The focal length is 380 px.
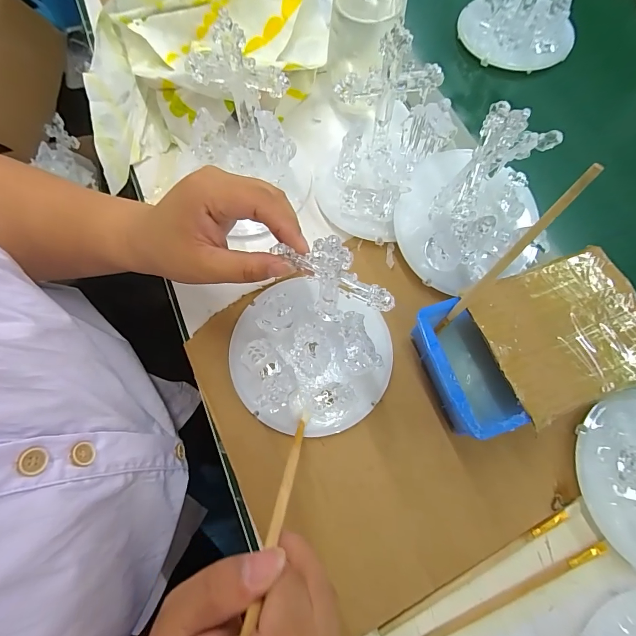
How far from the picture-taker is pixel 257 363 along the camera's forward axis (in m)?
0.297

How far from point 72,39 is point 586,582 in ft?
5.226

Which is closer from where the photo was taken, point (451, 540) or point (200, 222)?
point (200, 222)

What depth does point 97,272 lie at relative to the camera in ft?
0.988

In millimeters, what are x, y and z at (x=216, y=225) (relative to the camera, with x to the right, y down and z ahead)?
(-63, -57, 233)

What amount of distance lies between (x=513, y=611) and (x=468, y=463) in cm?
9.8

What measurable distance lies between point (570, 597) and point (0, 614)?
0.329 meters

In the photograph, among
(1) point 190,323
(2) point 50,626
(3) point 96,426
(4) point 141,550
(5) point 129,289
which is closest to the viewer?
(2) point 50,626

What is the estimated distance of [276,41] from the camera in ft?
1.257

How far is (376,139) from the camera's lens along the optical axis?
356mm

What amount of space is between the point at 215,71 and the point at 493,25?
34.7cm

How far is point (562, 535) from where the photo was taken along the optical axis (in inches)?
10.64

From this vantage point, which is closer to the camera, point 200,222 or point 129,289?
point 200,222

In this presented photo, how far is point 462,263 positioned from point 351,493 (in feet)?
0.669

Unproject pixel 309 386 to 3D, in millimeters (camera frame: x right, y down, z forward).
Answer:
(-7, 53, 293)

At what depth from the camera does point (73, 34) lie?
1.094 m

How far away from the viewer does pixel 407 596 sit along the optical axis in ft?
0.840

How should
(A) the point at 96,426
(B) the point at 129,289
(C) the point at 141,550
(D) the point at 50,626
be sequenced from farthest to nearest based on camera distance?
(B) the point at 129,289 → (C) the point at 141,550 → (A) the point at 96,426 → (D) the point at 50,626

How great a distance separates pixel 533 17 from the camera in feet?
1.422

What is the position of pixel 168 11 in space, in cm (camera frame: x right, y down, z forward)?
(-15.3, -31.2, 38.3)

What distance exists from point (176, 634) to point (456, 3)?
65.7cm

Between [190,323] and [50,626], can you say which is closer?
[50,626]

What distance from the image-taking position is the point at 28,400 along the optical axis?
0.192 metres
